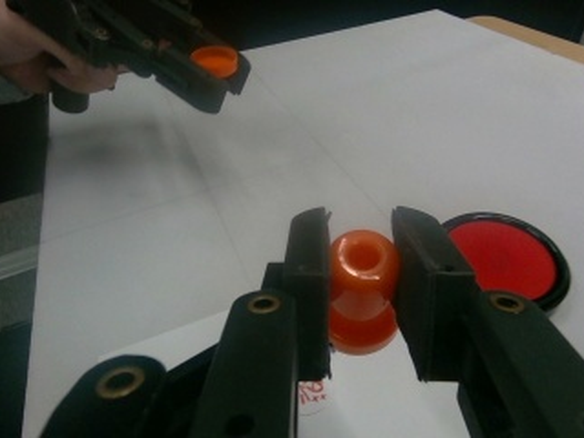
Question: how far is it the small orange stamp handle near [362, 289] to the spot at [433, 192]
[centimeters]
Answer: about 19.4 cm

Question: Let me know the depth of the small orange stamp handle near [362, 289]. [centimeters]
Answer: about 8.1 cm

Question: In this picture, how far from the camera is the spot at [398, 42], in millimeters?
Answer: about 451 mm

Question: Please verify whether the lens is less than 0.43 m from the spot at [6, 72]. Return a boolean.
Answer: true

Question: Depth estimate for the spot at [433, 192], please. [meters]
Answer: about 0.255 m

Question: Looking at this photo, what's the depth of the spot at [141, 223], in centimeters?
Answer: about 26.3 cm

